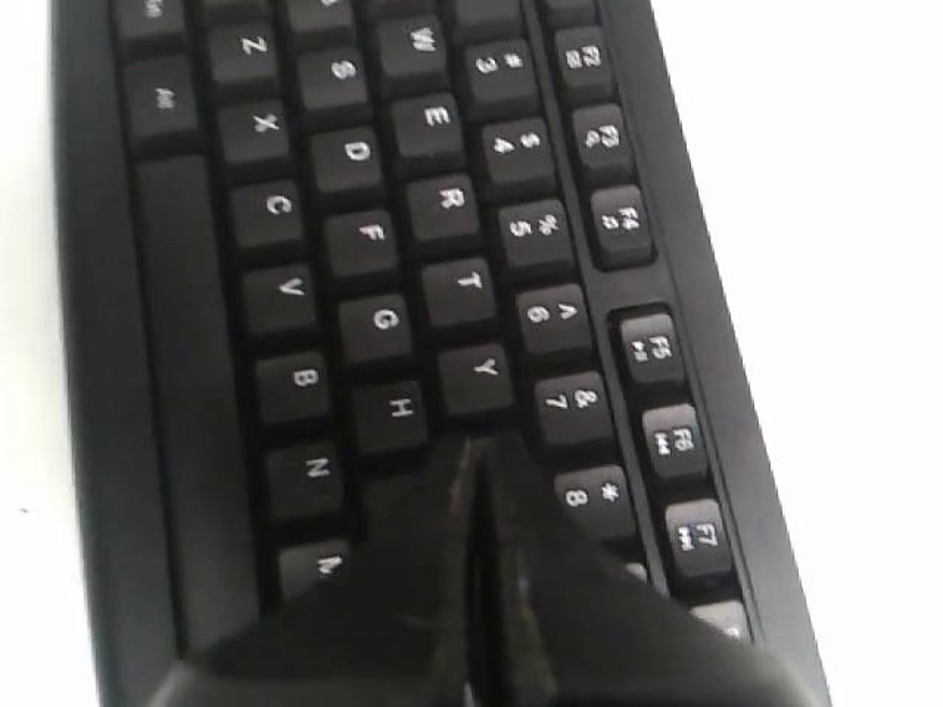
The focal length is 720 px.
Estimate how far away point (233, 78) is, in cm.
16.3
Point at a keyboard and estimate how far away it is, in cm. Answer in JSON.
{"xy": [369, 229], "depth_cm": 15.7}
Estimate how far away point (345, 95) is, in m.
0.162
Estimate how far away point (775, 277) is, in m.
0.173
